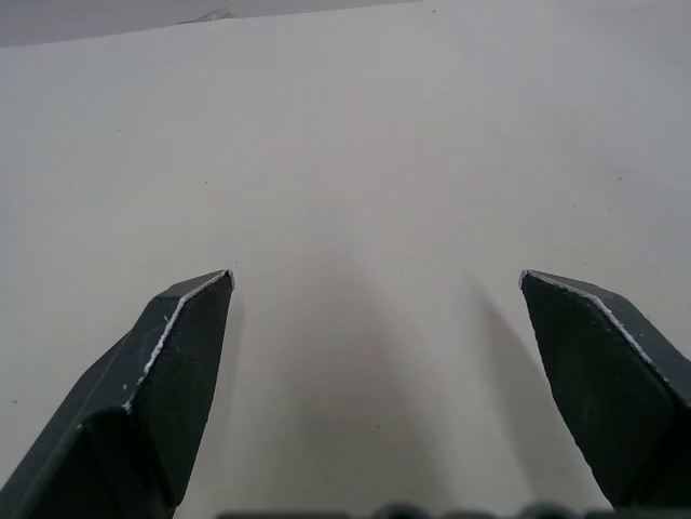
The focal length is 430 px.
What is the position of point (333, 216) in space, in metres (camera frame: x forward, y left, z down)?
(0.149, 0.003, -0.014)

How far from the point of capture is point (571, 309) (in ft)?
0.26

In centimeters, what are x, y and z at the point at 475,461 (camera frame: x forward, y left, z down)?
(9.6, -3.1, 4.7)

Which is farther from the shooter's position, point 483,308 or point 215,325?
point 483,308

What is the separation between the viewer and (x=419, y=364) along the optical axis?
0.11m

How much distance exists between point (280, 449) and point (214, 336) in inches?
1.18

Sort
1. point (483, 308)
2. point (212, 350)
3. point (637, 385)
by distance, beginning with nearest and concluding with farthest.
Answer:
point (637, 385) < point (212, 350) < point (483, 308)

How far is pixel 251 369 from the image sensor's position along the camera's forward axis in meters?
0.11

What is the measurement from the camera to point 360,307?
12.2cm

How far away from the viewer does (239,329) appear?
0.12 metres

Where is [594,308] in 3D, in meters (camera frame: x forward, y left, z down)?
(0.072, -0.044, 0.009)

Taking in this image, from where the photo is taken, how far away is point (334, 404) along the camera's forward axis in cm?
10.4

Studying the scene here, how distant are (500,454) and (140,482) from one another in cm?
7.6

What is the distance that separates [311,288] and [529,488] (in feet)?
0.24

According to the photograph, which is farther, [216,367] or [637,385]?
[216,367]

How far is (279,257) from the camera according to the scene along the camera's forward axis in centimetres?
13.5

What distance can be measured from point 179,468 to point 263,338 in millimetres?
48

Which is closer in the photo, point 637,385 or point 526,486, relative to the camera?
point 637,385

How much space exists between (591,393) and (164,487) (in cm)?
7.3

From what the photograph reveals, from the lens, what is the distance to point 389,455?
97 millimetres

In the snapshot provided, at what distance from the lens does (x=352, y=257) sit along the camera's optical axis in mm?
134

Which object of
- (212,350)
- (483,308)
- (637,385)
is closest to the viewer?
(637,385)

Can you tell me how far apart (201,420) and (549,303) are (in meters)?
0.07
